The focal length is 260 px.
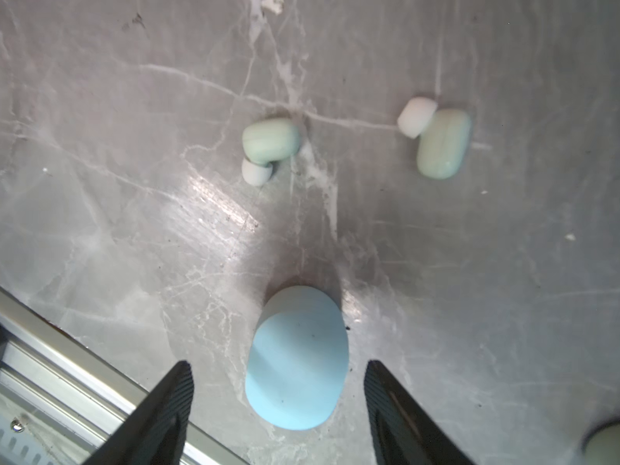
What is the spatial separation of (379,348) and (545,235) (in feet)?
0.259

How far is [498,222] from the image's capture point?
11.1cm

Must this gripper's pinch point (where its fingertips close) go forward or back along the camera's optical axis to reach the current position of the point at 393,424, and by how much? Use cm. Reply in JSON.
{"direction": "back", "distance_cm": 1.8}

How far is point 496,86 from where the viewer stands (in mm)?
96

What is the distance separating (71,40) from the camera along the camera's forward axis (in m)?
0.093

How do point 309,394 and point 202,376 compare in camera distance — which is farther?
point 202,376

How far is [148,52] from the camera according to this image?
0.309ft

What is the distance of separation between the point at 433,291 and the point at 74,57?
0.584 ft

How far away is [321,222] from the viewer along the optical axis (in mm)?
114

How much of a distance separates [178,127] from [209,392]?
13.7 cm

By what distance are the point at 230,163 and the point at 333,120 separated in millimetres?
45

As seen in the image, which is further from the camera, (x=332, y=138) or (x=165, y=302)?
(x=165, y=302)

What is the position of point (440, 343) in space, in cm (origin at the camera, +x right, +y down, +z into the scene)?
(5.9, 4.8, 13.0)

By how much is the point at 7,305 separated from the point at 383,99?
23.8cm

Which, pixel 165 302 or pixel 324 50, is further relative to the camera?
pixel 165 302

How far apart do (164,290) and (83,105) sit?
88mm

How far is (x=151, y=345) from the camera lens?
141 mm

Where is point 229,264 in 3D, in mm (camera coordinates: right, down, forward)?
(-39, 14, 122)

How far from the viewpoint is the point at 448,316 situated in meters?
0.125

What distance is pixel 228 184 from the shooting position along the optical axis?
4.32 inches

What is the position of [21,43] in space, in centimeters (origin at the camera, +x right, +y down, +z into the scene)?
(-12.2, -7.5, 9.4)

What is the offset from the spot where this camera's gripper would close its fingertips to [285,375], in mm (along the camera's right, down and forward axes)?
(2, 8, 14)

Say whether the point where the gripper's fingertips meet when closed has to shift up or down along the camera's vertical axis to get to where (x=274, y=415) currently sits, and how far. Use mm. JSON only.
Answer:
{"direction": "down", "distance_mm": 28}

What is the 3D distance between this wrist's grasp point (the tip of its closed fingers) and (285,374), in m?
0.016

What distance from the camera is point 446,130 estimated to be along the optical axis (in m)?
0.089
